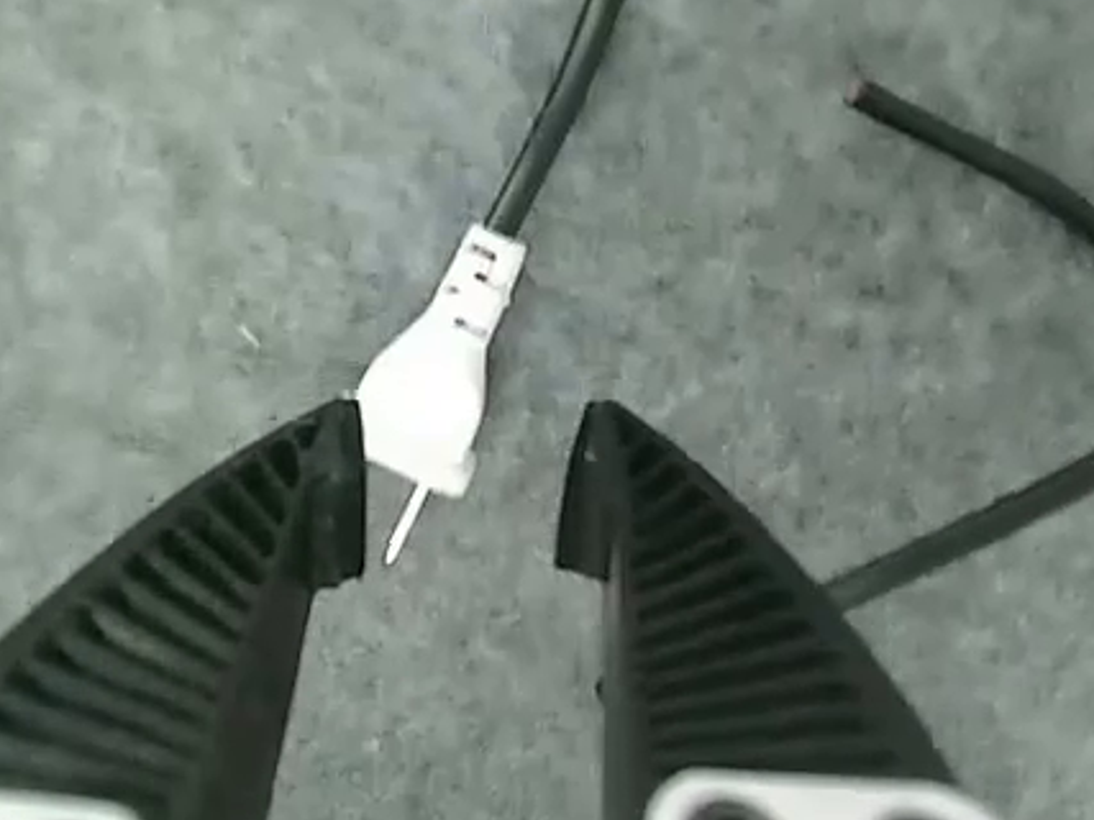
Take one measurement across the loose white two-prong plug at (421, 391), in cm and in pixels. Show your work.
True size ≈ 2.0 cm
Opposite edges: (362, 378), (484, 406)
Size in pixels = √((484 - 362)² + (406 - 378)²) = 125 px
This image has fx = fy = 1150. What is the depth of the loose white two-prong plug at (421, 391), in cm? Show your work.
Depth = focal length · true size / size in pixels = 1150 · 2.0 / 125 = 18.4 cm
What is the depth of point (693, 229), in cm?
18.4
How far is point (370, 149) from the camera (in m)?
0.180
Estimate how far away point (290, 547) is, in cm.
10.8
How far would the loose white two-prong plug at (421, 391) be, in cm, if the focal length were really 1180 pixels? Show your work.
Depth = focal length · true size / size in pixels = 1180 · 2.0 / 125 = 18.9 cm
